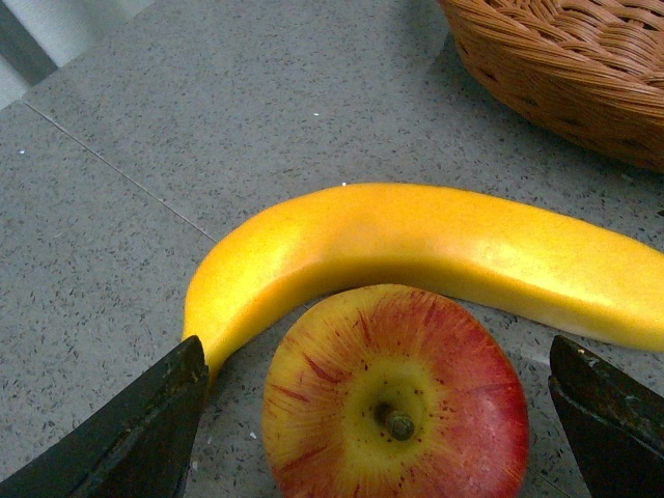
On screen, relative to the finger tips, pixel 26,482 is lower.
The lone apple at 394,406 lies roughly 1.6 cm from the fingertips.
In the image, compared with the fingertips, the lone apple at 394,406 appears lower.
